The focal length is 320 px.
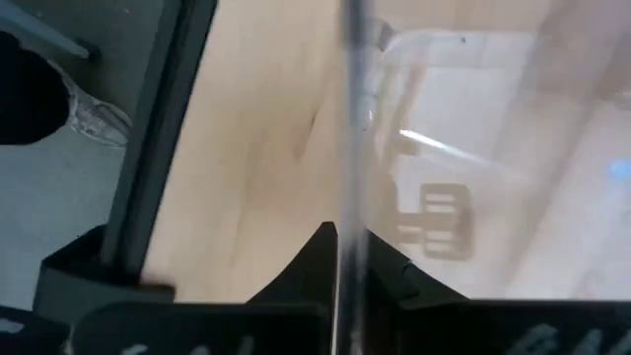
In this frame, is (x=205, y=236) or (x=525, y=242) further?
(x=525, y=242)

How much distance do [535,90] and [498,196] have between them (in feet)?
0.177

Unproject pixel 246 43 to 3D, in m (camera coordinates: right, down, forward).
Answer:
(-0.028, -0.057, 0.133)

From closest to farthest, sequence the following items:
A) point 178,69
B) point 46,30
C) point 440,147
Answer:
1. point 178,69
2. point 440,147
3. point 46,30

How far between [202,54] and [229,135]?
0.034m

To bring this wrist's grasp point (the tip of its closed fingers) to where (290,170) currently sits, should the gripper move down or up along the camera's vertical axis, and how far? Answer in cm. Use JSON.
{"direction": "up", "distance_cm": 2.3}

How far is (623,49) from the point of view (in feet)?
0.509

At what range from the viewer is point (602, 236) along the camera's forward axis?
179mm

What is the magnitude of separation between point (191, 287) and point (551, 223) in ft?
0.618

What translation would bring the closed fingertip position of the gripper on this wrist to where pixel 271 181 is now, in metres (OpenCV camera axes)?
(-0.029, -0.018, 0.034)

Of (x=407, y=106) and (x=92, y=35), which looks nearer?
(x=407, y=106)

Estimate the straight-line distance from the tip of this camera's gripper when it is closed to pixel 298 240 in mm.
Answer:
47

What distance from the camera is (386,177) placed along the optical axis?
153 mm

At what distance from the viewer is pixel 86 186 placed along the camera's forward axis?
864 millimetres

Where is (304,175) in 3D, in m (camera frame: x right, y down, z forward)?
(-0.004, -0.002, 0.145)

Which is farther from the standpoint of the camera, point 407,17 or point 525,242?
point 525,242

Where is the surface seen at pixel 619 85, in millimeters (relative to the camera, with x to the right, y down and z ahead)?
(153, -47, 158)

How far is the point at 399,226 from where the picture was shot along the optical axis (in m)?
0.160

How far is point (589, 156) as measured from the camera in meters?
0.165

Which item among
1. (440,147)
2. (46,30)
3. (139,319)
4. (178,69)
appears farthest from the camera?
(46,30)

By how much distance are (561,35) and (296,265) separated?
0.550 feet

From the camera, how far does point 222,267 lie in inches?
5.84

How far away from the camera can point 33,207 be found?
2.828 ft

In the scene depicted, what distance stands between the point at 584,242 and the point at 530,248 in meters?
0.035

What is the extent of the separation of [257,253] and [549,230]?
0.511 ft

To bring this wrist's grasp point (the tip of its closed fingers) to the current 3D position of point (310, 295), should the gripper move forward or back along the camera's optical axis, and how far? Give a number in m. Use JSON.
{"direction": "back", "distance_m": 0.049}

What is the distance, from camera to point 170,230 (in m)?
0.139
